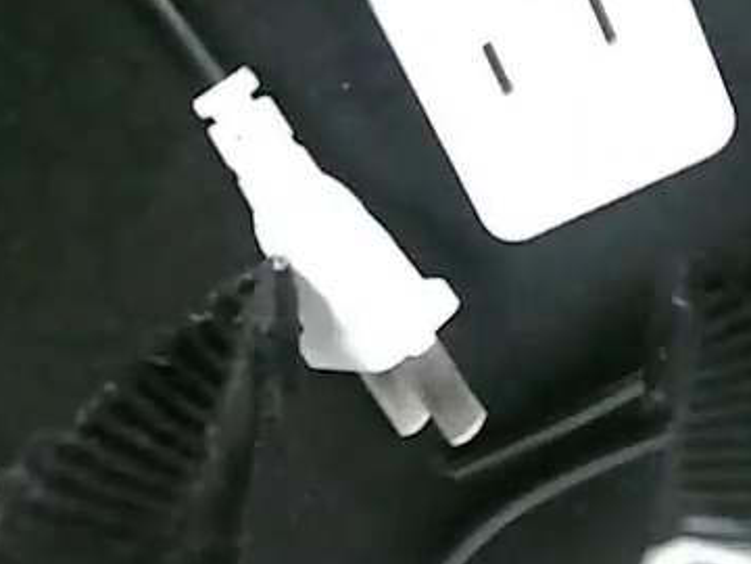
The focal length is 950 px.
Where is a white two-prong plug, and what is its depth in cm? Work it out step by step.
Pixel: (372, 316)
Endpoints: (215, 147), (477, 431)
Size in the image = √((477 - 215)² + (431 - 147)²) = 386 px
True size ≈ 5.5 cm
Depth = focal length · true size / size in the image = 950 · 5.5 / 386 = 13.5 cm
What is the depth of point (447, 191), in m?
0.132
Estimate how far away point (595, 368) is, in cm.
14.3
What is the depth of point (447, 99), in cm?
10.9
